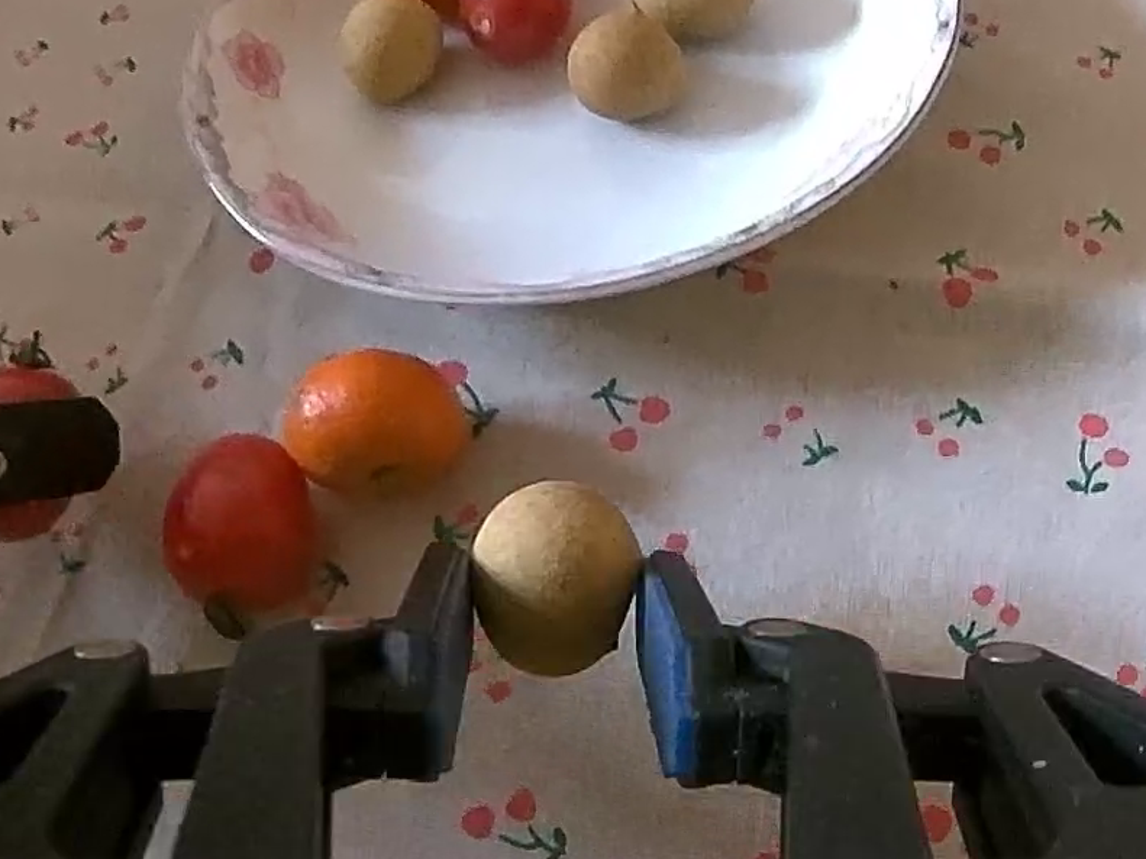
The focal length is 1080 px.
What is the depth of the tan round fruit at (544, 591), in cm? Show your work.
True size ≈ 2.5 cm
Edges: (518, 668), (581, 485)
Size in the image = √((581 − 518)² + (668 − 485)²) = 194 px
Depth = focal length × true size ÷ size in the image = 1080 × 2.5 ÷ 194 = 13.9 cm
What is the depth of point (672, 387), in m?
0.220
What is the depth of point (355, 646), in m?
0.104
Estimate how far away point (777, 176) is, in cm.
23.2
